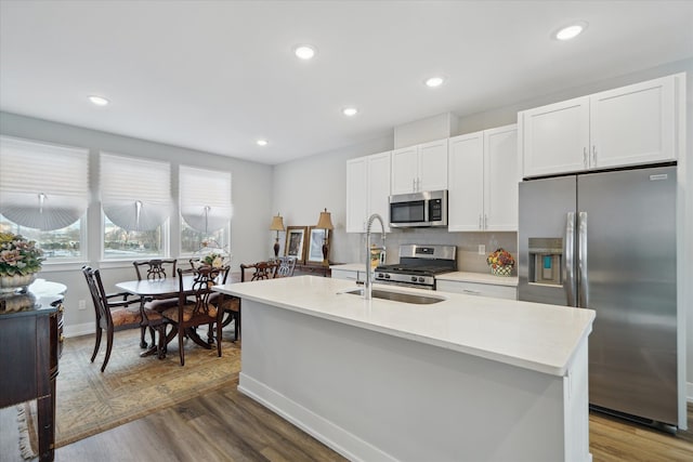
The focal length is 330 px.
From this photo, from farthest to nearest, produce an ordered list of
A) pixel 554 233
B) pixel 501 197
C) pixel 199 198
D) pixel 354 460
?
pixel 199 198
pixel 501 197
pixel 554 233
pixel 354 460

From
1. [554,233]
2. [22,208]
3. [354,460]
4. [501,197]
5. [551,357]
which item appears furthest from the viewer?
[22,208]

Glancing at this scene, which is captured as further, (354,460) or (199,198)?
(199,198)

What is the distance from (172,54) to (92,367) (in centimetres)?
298

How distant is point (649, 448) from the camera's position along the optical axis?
2.00 metres

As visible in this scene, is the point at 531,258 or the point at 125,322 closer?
the point at 531,258

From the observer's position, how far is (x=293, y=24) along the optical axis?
2.13m

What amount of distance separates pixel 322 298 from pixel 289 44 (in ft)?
5.96

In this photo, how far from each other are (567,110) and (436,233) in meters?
1.81

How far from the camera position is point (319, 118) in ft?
12.6

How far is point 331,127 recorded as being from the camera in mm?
4156

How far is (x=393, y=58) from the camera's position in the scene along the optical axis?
2535 mm

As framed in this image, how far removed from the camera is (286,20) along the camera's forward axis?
209 cm

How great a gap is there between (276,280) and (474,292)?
72.1 inches

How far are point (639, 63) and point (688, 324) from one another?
6.95 ft

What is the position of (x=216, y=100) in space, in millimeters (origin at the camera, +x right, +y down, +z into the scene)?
(-1333, -1339, 3334)

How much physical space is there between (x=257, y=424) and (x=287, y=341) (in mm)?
573

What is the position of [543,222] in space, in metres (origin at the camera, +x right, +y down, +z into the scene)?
(1.58, -0.07, 2.62)

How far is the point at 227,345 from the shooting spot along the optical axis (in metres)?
3.80

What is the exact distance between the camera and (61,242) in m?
4.11

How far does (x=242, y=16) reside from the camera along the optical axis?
206 cm

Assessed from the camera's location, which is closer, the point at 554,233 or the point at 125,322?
the point at 554,233

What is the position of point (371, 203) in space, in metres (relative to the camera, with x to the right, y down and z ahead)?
(0.33, -0.35, 4.24)
